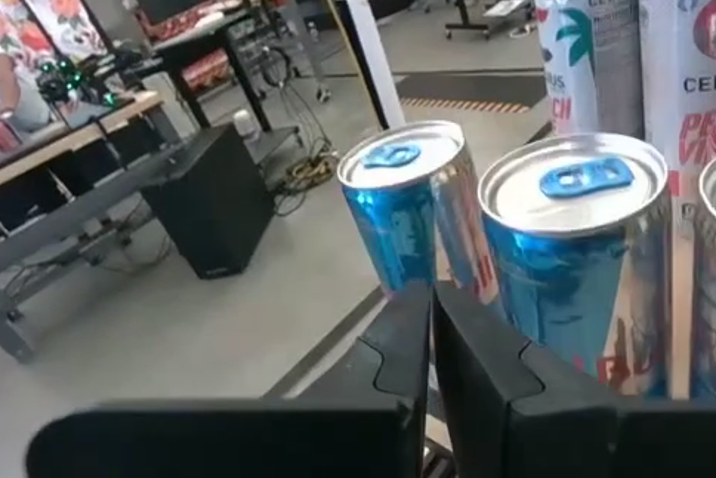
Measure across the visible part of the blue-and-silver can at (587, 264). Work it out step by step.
True size ≈ 4.8 cm
Endpoints: (494, 264), (669, 264)
Apparent size = 669 − 494 = 175 px
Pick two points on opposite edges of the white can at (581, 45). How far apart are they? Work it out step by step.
True size ≈ 5.2 cm
Endpoints: (540, 46), (637, 44)
Apparent size = √((637 − 540)² + (46 − 44)²) = 97 px
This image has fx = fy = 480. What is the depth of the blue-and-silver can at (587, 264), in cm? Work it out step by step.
Distance from the camera = focal length × true size / apparent size = 480 × 4.8 / 175 = 13.2 cm
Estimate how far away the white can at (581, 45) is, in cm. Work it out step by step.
Distance from the camera = focal length × true size / apparent size = 480 × 5.2 / 97 = 25.7 cm
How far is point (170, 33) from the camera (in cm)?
291.4
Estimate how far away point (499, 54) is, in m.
3.583
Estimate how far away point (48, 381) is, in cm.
214.6
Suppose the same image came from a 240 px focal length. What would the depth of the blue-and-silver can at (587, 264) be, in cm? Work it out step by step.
Distance from the camera = focal length × true size / apparent size = 240 × 4.8 / 175 = 6.6 cm
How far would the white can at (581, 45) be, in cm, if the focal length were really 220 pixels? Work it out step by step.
Distance from the camera = focal length × true size / apparent size = 220 × 5.2 / 97 = 11.8 cm
